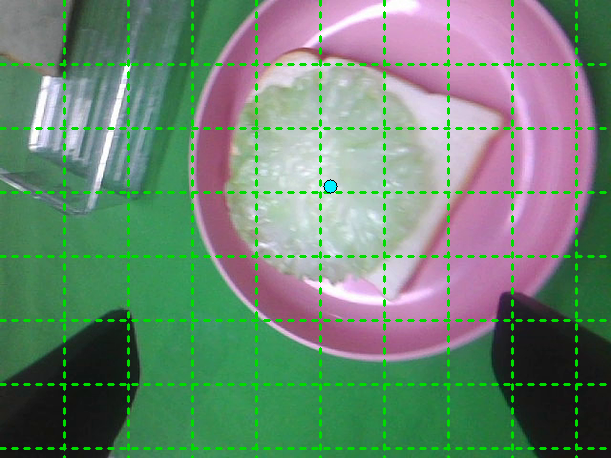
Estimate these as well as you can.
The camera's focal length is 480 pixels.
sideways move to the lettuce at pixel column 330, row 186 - Right: 1.6 cm.
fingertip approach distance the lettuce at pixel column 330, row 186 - 13.9 cm.
